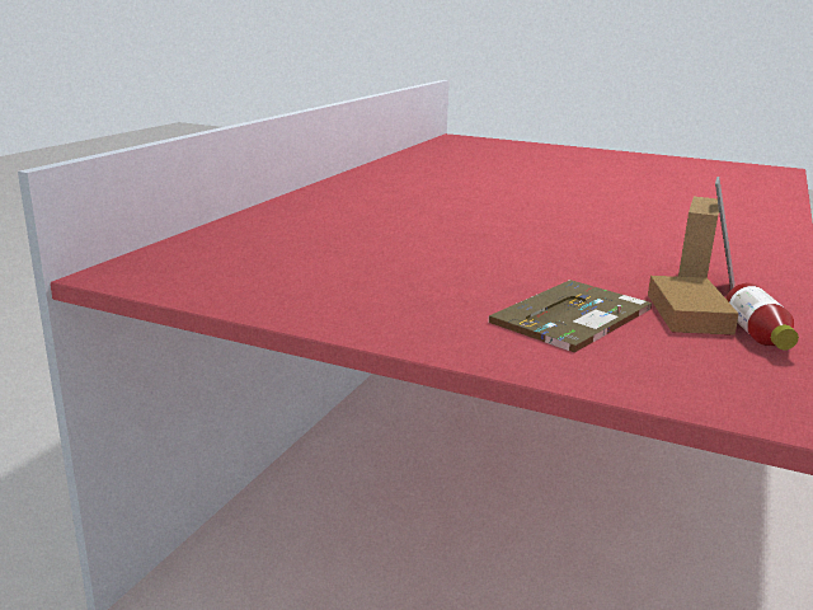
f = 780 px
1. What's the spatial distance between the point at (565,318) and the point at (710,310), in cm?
19.7 cm
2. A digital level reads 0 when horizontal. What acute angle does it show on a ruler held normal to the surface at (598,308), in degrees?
90 degrees
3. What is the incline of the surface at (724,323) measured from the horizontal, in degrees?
90 degrees
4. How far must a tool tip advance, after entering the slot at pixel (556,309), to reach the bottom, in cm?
0.5 cm
